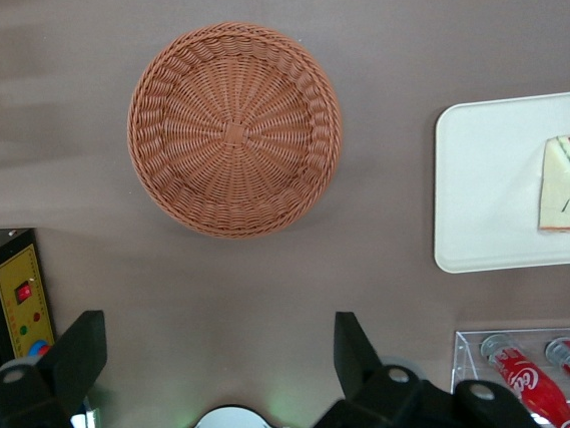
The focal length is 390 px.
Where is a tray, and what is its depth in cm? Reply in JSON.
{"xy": [490, 187], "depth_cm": 58.9}
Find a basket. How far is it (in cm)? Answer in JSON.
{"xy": [234, 130], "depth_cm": 57.1}
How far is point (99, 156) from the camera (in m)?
0.603
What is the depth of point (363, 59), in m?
0.550
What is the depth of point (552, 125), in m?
0.561
